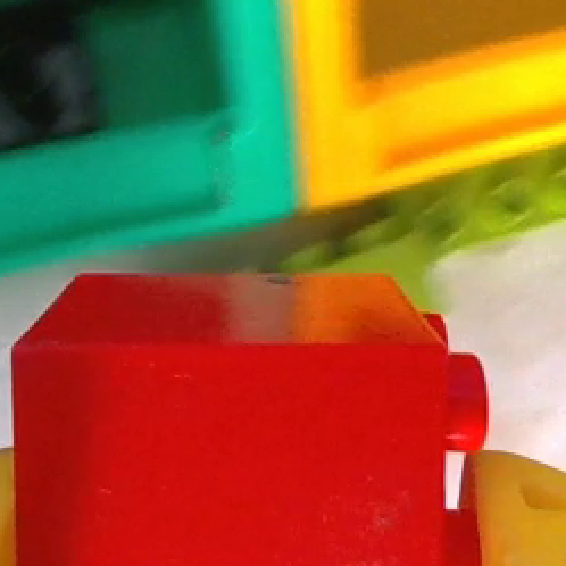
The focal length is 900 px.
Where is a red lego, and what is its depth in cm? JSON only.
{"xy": [235, 439], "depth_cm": 7.9}
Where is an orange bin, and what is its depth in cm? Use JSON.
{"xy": [476, 21], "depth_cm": 22.2}
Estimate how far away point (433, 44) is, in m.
0.22
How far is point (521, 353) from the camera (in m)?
0.22
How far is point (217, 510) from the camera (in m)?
0.08
